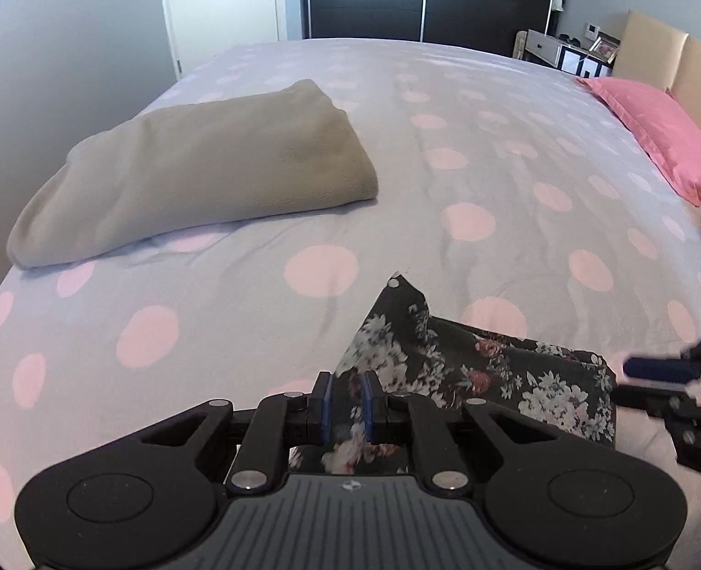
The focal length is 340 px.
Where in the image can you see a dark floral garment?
(482, 382)

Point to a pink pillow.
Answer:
[656, 130]

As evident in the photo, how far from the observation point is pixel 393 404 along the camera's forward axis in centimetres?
10.3

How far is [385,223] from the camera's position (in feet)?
1.249

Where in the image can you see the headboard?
(661,42)

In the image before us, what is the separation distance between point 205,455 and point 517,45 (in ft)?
8.390

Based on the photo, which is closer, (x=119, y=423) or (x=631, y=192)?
(x=119, y=423)

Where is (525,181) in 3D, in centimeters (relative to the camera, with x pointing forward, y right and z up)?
(45.9, 26.8, 16.1)

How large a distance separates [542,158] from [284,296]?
0.522 metres

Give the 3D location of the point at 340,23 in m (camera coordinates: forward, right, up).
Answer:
(1.752, -0.071, 1.720)

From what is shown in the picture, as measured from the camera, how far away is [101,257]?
1.134ft

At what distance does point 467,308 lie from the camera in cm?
31.1

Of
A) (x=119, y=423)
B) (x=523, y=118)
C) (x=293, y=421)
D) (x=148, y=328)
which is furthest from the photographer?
(x=523, y=118)

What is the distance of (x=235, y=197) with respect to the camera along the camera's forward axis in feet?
1.172

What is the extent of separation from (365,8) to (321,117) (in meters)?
2.014

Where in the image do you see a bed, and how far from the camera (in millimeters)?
[441, 185], 434 millimeters

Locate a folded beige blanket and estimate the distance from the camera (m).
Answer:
(202, 171), 0.354 m

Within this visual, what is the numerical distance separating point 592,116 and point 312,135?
0.937 metres

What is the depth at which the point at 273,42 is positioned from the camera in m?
1.040

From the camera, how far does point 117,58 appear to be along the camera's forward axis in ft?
4.285

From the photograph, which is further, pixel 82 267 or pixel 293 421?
pixel 82 267

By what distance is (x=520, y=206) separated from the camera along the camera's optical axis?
0.417 meters
